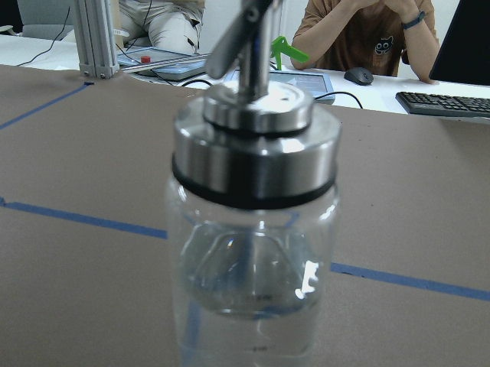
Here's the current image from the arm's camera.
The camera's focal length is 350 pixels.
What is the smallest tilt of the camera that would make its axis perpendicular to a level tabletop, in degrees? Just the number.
58
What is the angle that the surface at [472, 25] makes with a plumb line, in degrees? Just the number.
4
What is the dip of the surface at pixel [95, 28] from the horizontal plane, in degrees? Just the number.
90
